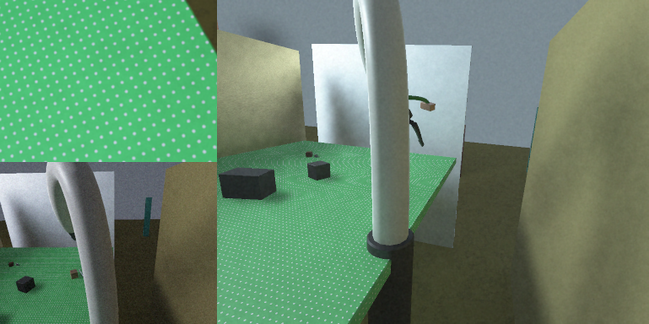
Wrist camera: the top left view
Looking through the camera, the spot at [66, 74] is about 25.5 cm away.
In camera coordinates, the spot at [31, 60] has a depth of 26.5 cm.
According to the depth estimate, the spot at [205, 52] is 23.6 cm from the camera.
